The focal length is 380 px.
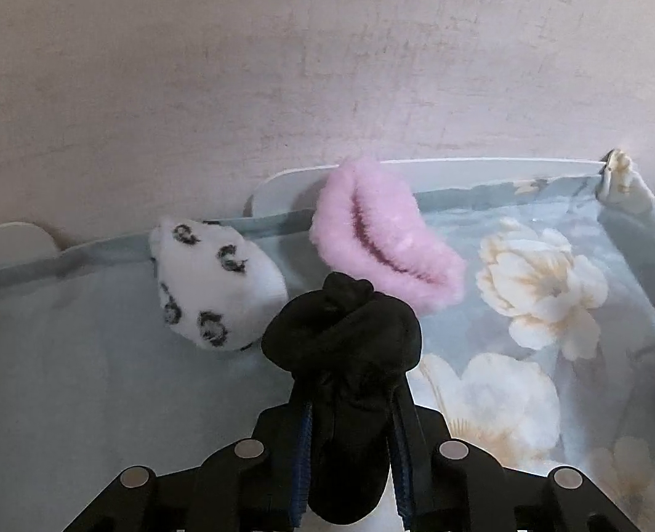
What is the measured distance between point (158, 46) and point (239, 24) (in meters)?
0.028

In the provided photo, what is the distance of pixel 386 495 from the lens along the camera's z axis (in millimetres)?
127

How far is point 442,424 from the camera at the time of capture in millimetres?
88

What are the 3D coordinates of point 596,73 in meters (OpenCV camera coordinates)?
(0.147, -0.111, 0.152)

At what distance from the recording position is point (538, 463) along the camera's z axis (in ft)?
0.444

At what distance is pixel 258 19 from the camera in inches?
4.22

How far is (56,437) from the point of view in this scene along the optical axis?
4.62 inches

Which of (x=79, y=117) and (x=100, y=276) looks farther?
(x=100, y=276)

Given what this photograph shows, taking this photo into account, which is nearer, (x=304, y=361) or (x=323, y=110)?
(x=304, y=361)

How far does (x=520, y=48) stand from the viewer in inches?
5.34

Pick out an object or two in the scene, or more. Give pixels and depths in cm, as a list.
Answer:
- black sock (345,374): 10.7 cm
- pink fluffy sock (388,239): 13.9 cm
- floral cloth (530,417): 14.8 cm
- white spotted sock (216,288): 12.5 cm
- white tabletop (413,168): 18.1 cm

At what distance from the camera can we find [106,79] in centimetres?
10.5

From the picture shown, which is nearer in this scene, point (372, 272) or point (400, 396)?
point (400, 396)

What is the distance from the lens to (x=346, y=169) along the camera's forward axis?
14.6 centimetres

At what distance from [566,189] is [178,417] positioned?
0.869ft

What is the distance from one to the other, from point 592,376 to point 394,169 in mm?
155

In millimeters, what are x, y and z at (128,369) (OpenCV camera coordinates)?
(-84, 42, 141)

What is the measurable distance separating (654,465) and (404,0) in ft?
0.850
